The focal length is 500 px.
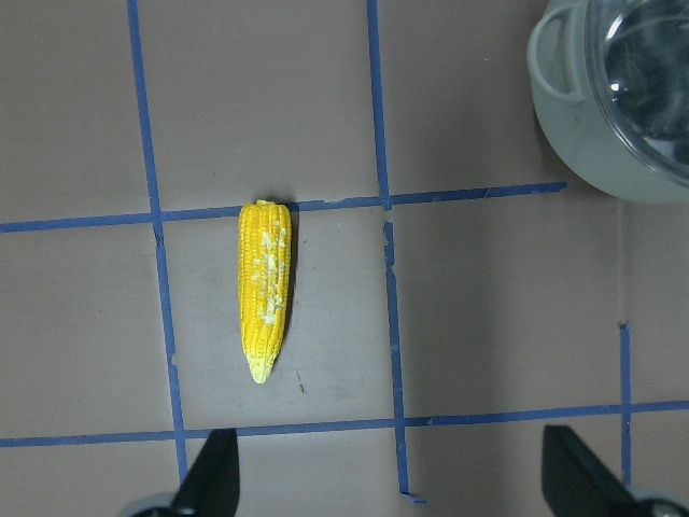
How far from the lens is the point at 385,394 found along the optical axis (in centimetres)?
53.3

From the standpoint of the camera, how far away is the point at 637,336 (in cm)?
52.1

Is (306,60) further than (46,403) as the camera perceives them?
No

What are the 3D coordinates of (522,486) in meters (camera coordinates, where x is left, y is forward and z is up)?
(-0.190, 0.542, -0.245)

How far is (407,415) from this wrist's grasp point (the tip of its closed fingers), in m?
0.394

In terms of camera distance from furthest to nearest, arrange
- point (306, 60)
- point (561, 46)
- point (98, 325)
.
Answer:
point (98, 325)
point (306, 60)
point (561, 46)

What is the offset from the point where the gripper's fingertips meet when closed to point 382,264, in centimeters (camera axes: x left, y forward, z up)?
(-2.4, 35.8, 5.3)

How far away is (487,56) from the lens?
49.3cm

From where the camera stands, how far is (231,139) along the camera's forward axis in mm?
507

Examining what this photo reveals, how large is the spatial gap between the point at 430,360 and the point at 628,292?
0.216 m

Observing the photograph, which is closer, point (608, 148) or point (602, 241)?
point (608, 148)

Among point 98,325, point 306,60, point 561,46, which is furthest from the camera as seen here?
point 98,325

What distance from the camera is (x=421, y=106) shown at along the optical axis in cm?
49.9

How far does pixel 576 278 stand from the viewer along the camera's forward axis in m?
0.516

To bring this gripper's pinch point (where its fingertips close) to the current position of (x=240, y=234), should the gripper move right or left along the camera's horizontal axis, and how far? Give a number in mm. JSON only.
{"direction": "left", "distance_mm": 117}

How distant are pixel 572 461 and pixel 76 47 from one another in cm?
56.4

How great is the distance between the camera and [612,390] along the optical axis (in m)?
0.528

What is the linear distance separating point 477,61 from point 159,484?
0.559 metres

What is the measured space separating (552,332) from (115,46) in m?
0.533

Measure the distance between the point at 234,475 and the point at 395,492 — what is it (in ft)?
1.496

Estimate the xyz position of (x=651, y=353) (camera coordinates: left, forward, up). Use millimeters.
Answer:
(-320, 523, -98)

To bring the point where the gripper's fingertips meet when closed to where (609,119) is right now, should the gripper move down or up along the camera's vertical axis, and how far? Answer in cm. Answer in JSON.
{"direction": "up", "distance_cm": 16.2}

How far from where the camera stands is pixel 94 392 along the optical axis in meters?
0.540

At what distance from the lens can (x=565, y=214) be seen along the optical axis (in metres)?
0.509

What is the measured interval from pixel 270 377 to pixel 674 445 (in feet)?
1.441

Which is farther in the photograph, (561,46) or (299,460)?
(299,460)

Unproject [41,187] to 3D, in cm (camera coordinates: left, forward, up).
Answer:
(31.7, 51.6, 7.5)
